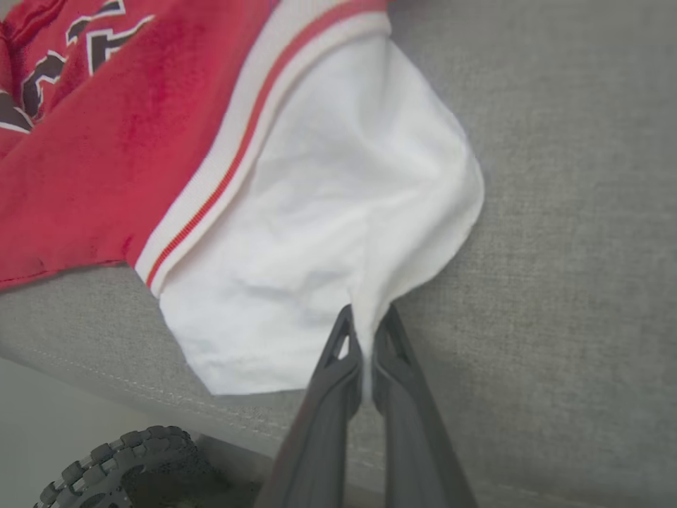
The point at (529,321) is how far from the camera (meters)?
0.079
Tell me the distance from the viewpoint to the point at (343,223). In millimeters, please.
100
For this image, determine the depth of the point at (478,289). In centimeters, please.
8.6
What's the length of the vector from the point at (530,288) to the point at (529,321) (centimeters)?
0.8
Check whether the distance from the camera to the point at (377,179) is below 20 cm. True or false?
true
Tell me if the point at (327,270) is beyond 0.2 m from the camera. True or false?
false
